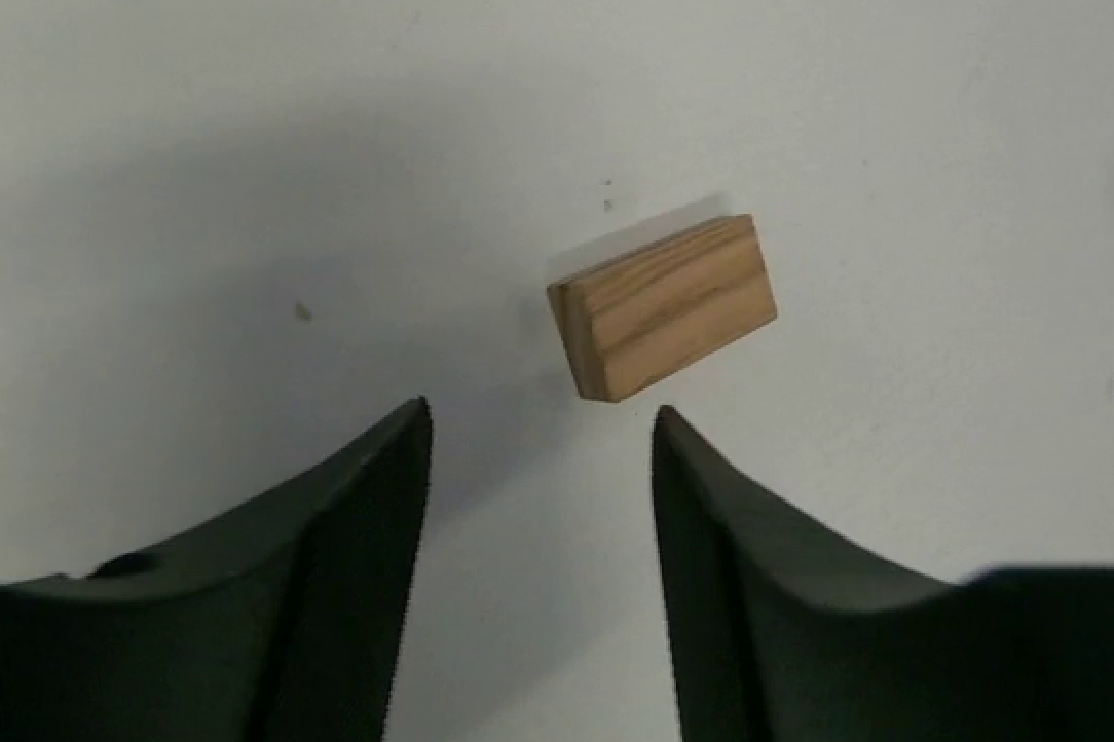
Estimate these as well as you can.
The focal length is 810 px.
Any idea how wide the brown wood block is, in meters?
The brown wood block: about 0.031 meters.

